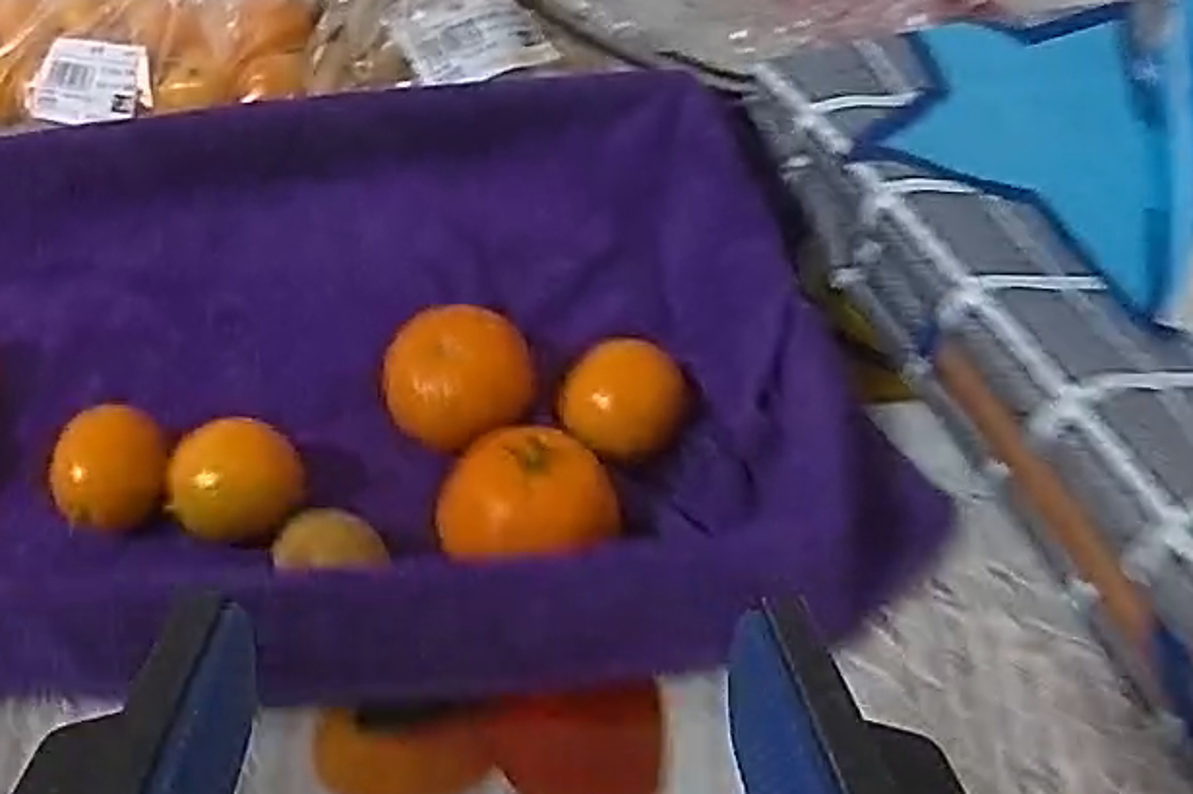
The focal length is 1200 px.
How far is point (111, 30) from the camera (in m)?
0.479
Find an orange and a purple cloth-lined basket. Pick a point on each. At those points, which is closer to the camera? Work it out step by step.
Orange: at (452, 370), depth: about 31.7 cm
Purple cloth-lined basket: at (183, 266), depth: about 40.4 cm
Comparison: 31.7 < 40.4
Closer: orange
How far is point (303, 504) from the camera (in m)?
0.314
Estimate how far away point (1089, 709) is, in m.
0.254
